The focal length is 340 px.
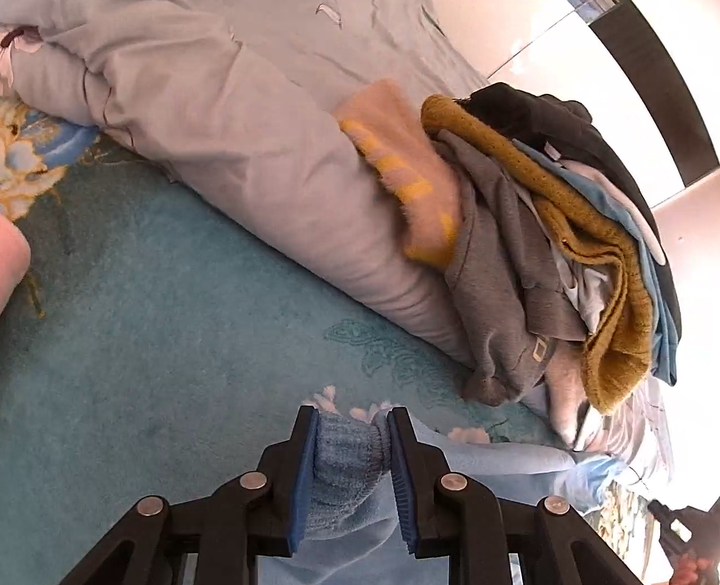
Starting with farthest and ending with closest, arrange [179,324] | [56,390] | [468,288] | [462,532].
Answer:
[468,288] → [179,324] → [56,390] → [462,532]

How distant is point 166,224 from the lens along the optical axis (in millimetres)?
210

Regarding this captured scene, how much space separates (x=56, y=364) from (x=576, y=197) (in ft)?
1.36

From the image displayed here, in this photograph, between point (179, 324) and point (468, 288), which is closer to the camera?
point (179, 324)

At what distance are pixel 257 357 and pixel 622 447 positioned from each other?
0.60 metres

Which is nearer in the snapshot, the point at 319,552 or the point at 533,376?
the point at 319,552

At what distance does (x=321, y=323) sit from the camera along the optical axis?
25.4cm

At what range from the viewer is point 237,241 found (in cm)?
23.9

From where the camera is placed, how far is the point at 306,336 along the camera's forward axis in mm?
242

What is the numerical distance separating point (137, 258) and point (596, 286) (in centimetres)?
37.3

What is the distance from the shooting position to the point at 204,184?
0.732 feet

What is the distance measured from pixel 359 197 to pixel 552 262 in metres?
0.18

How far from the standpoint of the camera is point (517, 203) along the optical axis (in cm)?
28.7

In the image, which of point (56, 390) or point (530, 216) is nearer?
point (56, 390)

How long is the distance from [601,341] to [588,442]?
0.22 metres

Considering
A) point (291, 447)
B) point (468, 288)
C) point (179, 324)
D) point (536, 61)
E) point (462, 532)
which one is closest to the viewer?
point (462, 532)

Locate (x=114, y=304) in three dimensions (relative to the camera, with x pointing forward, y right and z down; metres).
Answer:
(0.171, -0.148, 0.005)

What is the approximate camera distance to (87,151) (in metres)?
0.19

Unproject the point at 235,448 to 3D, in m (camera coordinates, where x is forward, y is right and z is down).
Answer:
(0.183, -0.075, 0.093)

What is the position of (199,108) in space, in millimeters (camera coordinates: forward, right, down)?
(199, -110, -132)

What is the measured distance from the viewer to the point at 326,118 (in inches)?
10.82

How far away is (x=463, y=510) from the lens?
0.06m

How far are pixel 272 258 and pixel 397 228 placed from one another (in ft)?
0.34
